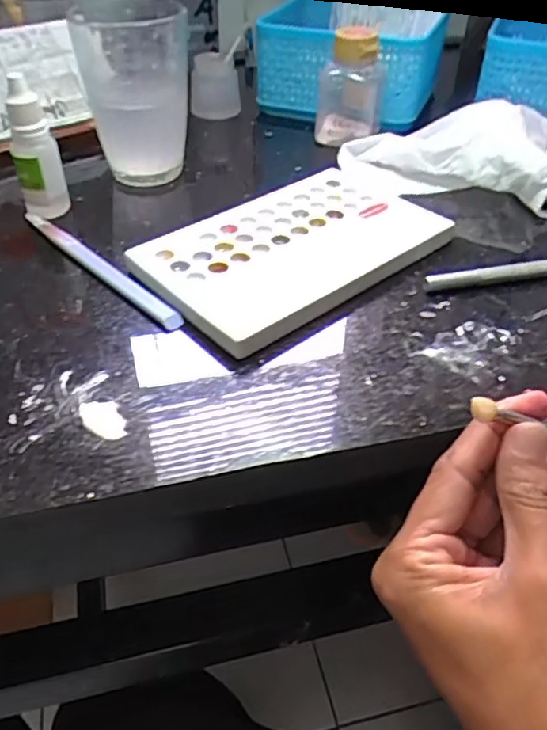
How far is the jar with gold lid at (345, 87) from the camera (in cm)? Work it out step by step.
Edges: (351, 25), (338, 147)
Actual size parallel to the image plane ~ 8.6 cm
Size in pixels = sqrt((351 - 338)**2 + (147 - 25)**2) = 123 px
Focal length ~ 600 px
Distance = focal length * actual size / size in pixels = 600 * 8.6 / 123 = 42.0 cm
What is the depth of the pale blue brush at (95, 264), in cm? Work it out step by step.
Edges: (26, 213), (181, 327)
Actual size parallel to the image plane ~ 10.1 cm
Size in pixels = sqrt((181 - 26)**2 + (327 - 213)**2) = 192 px
Distance = focal length * actual size / size in pixels = 600 * 10.1 / 192 = 31.6 cm
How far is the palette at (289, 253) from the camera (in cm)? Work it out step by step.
Edges: (189, 323), (449, 218)
Actual size parallel to the image plane ~ 14.9 cm
Size in pixels = sqrt((449 - 189)**2 + (323 - 218)**2) = 280 px
Distance = focal length * actual size / size in pixels = 600 * 14.9 / 280 = 31.9 cm
